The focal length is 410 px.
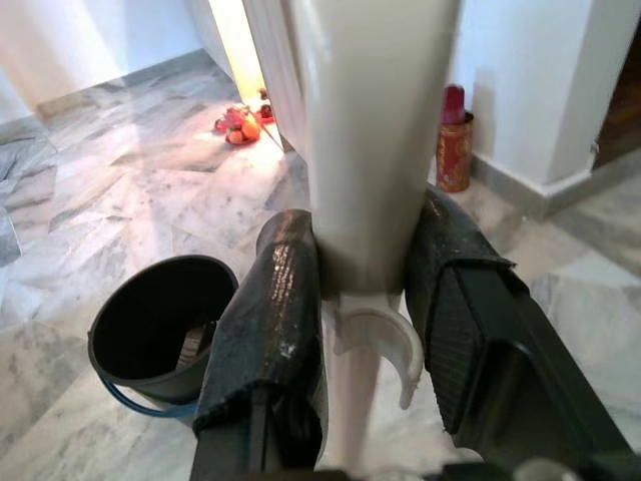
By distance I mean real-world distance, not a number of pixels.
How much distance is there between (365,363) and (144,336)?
855 mm

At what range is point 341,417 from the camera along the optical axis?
0.381 feet

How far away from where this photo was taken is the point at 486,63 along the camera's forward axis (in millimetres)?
1017

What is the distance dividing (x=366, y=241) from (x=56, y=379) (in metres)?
1.199

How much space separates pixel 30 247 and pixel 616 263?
1.804m

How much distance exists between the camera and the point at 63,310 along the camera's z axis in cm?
117.9

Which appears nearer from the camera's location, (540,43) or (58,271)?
(540,43)

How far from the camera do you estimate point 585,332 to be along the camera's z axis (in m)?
0.838

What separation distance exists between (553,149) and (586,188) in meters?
0.213

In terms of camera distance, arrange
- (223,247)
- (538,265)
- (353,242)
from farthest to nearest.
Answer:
(223,247) → (538,265) → (353,242)

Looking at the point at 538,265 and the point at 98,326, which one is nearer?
the point at 98,326

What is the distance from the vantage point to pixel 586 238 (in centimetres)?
99.6

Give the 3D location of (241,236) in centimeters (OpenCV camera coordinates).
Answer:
(-24.5, 0.4, 125.4)

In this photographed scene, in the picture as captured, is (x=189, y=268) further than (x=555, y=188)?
No

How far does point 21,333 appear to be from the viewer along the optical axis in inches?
45.16

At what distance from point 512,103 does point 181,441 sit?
1.078 meters

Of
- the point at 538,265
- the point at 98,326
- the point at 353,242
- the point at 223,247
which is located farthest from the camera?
the point at 223,247

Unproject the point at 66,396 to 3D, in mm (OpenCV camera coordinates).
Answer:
(-608, 384, 964)

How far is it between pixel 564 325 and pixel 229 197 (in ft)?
3.476

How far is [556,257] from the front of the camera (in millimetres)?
973

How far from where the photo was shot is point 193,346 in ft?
2.873

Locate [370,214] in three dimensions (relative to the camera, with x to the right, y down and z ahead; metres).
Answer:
(0.009, -0.004, 0.072)

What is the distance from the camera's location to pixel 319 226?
0.261 feet
